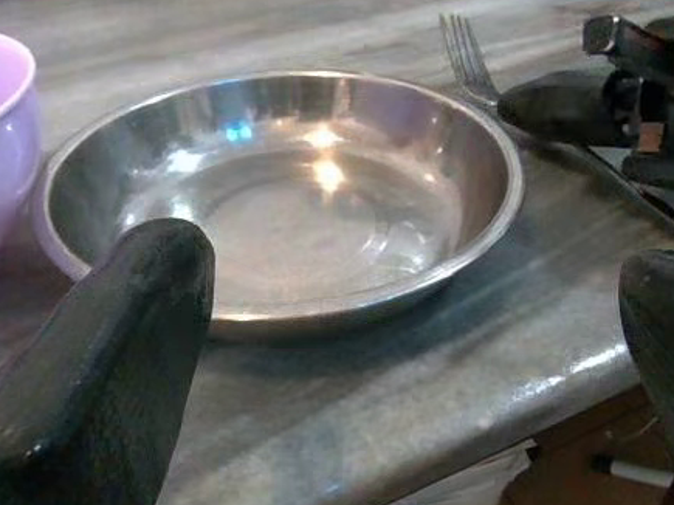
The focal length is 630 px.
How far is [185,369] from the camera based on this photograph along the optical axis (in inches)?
3.59

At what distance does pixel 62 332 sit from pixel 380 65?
31.9 cm

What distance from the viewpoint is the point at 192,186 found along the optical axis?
244 mm

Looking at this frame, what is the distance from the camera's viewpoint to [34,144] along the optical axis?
19.3 cm

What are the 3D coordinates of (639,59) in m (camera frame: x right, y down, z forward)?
(0.097, -0.062, 0.193)

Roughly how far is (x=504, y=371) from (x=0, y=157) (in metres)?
0.15

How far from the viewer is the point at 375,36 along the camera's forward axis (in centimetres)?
40.3

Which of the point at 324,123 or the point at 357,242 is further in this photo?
the point at 324,123

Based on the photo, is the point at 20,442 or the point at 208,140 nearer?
the point at 20,442

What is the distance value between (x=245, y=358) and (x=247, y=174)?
3.65 inches

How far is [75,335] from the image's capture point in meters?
0.07

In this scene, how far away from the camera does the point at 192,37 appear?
0.41m

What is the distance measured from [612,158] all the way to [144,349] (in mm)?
241

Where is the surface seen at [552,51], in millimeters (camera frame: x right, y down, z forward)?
(132, -123, 374)

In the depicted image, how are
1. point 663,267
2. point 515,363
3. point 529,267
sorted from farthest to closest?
point 529,267, point 515,363, point 663,267

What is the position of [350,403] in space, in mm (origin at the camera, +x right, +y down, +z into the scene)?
(4, 40, 169)

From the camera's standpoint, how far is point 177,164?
247mm

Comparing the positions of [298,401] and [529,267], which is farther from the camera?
[529,267]

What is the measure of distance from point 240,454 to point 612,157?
200mm

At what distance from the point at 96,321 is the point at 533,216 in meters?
0.19

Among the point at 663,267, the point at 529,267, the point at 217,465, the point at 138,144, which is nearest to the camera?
the point at 663,267

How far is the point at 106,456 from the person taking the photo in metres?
0.07

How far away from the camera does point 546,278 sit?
0.21 metres
